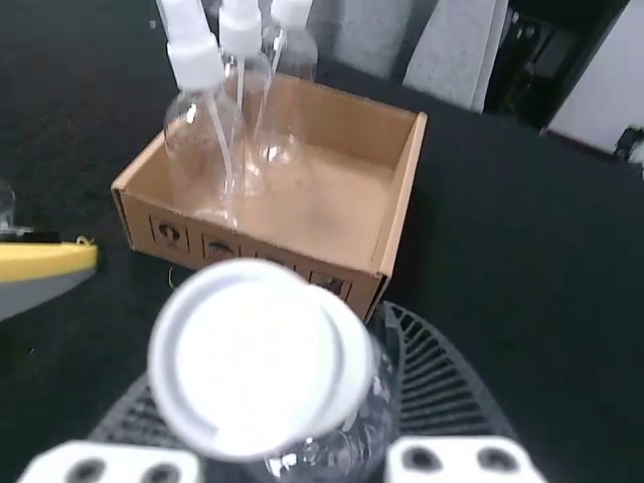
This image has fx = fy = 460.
What distance separates the surface at 396,31 from the camera?
0.588 metres from the camera.
Distance from camera to the held bottle at 258,357: does it exceed 0.2 metres? Return a boolean.
False
Does the surface at 196,77 lie farther from the camera than the surface at 59,123? Return a boolean.
False
